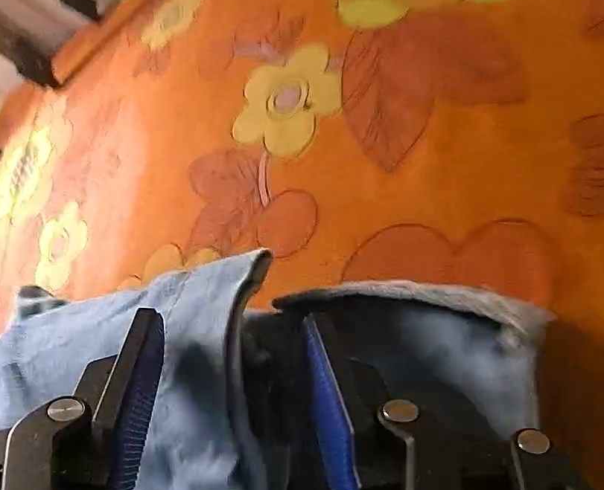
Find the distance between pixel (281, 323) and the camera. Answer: 5.4 inches
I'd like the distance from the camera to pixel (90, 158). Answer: 12.7 inches
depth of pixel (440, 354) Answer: 4.6 inches
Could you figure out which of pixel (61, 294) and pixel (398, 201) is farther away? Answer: pixel (61, 294)
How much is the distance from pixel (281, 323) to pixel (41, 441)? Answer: 3.3 inches
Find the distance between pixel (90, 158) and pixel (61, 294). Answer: 4.3 inches
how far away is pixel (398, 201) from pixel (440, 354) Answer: 3.3 inches
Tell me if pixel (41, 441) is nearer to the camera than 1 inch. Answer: no
